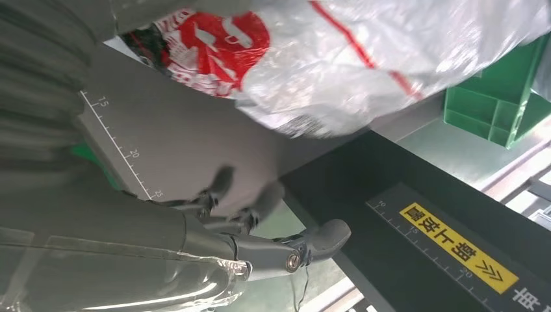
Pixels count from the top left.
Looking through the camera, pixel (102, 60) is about 0.19 metres away.
